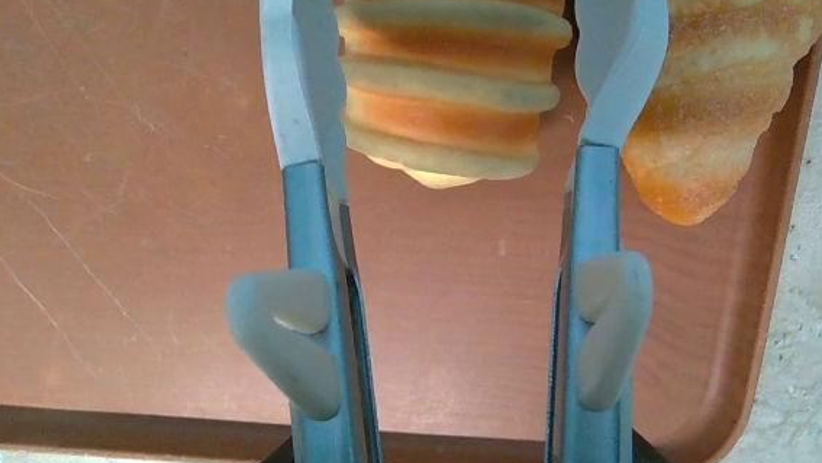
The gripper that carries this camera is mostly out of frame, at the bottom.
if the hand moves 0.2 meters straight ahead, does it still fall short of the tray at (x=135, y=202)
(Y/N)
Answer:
N
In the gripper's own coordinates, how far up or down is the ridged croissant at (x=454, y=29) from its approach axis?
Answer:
Up: 0.059 meters
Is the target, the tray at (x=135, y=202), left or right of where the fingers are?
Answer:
Left
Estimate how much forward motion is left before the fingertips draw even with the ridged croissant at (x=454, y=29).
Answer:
0.075 meters
